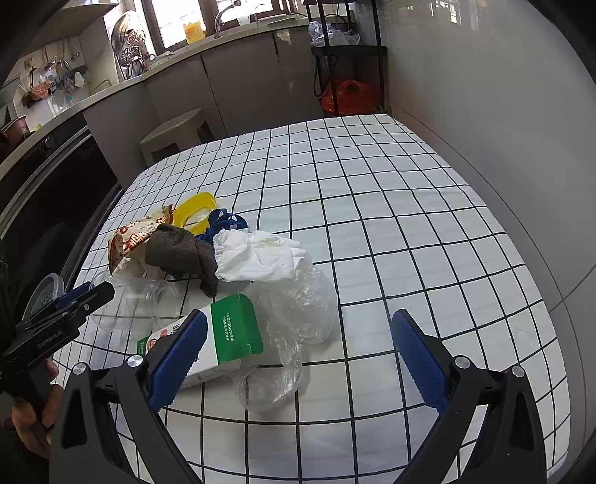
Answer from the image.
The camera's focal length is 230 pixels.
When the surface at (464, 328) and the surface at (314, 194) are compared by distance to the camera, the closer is the surface at (464, 328).
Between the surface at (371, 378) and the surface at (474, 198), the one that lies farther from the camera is the surface at (474, 198).
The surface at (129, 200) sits 40.4 cm from the camera.
